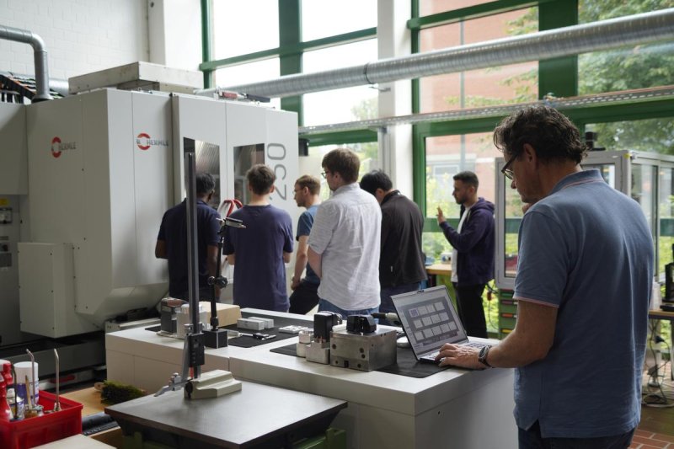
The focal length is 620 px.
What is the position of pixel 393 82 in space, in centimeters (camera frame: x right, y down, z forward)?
(52, -130, 575)

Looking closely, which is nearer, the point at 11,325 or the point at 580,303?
the point at 580,303

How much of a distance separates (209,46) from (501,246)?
510 cm

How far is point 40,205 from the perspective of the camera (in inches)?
142

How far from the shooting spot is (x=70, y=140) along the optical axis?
3377 millimetres

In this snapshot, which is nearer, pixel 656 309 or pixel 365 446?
pixel 365 446

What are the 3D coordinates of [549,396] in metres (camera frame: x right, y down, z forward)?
(0.49, 0.39, 1.42)

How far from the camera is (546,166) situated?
149cm

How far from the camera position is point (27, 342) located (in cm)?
373

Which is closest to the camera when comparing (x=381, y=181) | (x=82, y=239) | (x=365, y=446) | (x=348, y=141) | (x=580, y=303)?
(x=580, y=303)

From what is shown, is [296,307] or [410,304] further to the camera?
[296,307]

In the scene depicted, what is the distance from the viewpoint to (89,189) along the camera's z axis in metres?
3.29

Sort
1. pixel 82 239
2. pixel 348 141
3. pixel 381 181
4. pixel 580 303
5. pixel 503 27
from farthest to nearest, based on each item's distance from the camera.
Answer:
pixel 348 141, pixel 503 27, pixel 381 181, pixel 82 239, pixel 580 303

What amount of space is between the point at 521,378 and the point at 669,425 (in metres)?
2.53

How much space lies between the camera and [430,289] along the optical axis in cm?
203

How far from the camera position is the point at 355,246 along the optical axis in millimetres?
2875

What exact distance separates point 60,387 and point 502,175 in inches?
121

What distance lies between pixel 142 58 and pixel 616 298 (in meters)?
7.23

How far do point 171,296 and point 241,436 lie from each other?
220 centimetres

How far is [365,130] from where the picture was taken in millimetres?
6270

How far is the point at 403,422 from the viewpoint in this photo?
1566 millimetres

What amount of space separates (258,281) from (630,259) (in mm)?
2163

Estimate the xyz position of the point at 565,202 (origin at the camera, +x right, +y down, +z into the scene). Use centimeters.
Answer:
(51, -5, 138)
